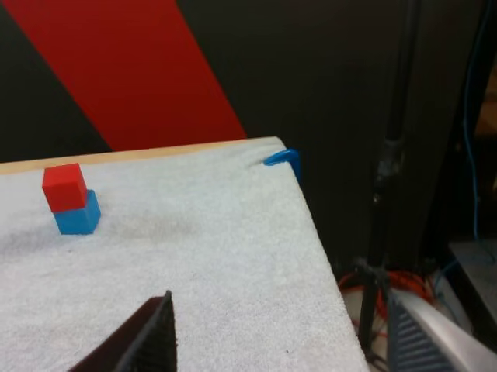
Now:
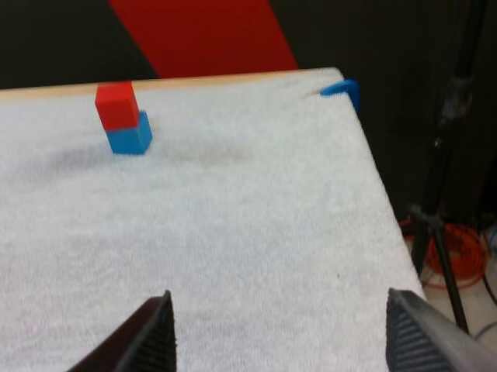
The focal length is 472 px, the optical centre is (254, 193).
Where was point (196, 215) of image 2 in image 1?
[146, 295]
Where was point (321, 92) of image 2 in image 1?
[264, 162]
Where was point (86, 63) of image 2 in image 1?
[32, 132]
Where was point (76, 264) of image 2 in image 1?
[25, 357]
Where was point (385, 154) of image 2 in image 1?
[331, 207]
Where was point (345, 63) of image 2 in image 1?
[287, 126]
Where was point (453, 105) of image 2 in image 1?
[388, 165]
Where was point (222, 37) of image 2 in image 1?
[169, 105]
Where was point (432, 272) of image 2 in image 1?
[383, 321]
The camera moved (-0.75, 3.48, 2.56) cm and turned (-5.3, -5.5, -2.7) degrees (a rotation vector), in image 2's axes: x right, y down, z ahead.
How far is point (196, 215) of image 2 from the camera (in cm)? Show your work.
Same point in image 1: (146, 295)
Lens distortion: small
Corrected for the turn = (146, 295) rotated by (5.3, 5.5, 2.7) degrees = (191, 245)
Disparity in y = 245 − 215 = 30 px
Pixels from centre = 245 − 193 = 52 px
Depth = (focal length × move down − pixels from centre × move ahead) / disparity = (472 × 3.48 − 52 × 2.56) / 30 = (1642.56 − 133.12) / 30 = 1509.44 / 30 = 50.3 cm
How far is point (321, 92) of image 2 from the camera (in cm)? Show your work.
Same point in image 1: (264, 162)
Lens distortion: small
Corrected for the turn = (264, 162) rotated by (5.3, 5.5, 2.7) degrees = (312, 119)
Disparity in y = 119 − 92 = 27 px
Pixels from centre = 119 − 193 = -74 px
Depth = (focal length × move down − pixels from centre × move ahead) / disparity = (472 × 3.48 − (-74) × 2.56) / 27 = (1642.56 − (-189.44)) / 27 = 1832 / 27 = 67.9 cm
